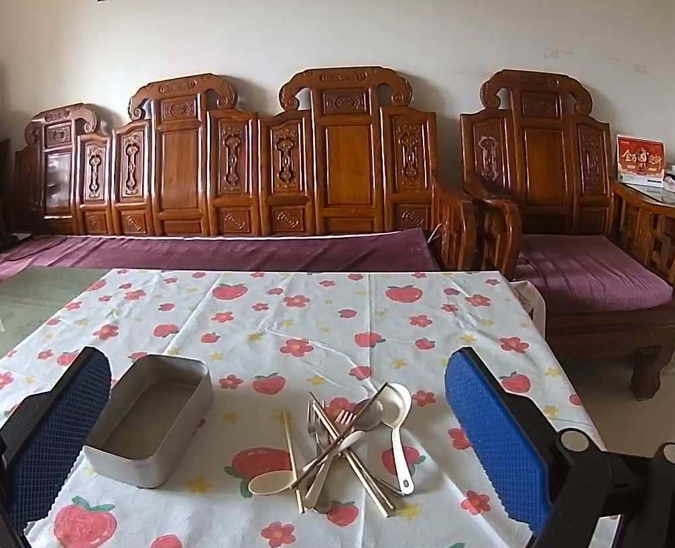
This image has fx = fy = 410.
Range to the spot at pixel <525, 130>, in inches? 57.6 inches.
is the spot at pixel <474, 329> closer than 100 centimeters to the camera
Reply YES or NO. YES.
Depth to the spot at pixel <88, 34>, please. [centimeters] 146.2 centimeters.
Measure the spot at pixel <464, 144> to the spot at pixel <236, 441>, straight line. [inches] 54.7 inches.
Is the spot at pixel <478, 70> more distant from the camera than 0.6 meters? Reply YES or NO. YES.
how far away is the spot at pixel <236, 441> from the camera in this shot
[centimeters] 49.8 centimeters.
